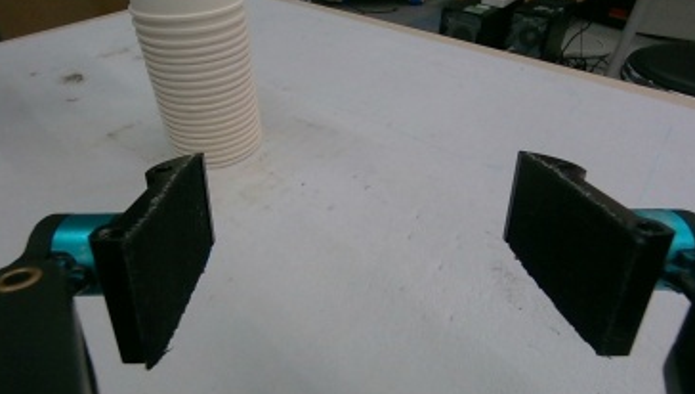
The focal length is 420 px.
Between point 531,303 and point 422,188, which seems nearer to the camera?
point 531,303

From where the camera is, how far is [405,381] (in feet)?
0.608

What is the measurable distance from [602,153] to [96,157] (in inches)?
15.29

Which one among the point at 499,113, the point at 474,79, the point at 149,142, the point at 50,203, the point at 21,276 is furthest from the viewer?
the point at 474,79

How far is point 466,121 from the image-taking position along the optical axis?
1.179ft

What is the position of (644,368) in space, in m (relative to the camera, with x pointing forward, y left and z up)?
(0.194, -0.135, -0.078)

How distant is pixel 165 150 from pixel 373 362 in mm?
232

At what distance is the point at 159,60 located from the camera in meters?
0.254

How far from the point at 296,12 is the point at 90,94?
0.312 metres

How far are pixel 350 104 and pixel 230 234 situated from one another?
18.3 centimetres

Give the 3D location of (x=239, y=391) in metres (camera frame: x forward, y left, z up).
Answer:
(0.179, 0.048, -0.086)

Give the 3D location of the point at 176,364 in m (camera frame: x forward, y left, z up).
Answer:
(0.187, 0.079, -0.078)

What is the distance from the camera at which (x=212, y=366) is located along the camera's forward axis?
18.7cm

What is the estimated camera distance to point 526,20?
5.172ft

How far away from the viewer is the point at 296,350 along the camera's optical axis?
0.195 meters

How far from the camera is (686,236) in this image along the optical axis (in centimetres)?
8.0

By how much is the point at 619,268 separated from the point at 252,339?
165 millimetres

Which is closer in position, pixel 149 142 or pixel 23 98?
pixel 149 142

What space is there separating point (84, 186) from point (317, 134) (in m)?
0.177

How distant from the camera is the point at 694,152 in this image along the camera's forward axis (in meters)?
0.328

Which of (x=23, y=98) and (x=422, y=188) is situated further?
(x=23, y=98)

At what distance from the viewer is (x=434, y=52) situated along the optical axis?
0.476m

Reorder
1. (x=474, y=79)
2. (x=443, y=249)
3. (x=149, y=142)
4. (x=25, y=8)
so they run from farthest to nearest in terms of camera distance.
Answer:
(x=25, y=8) → (x=474, y=79) → (x=149, y=142) → (x=443, y=249)
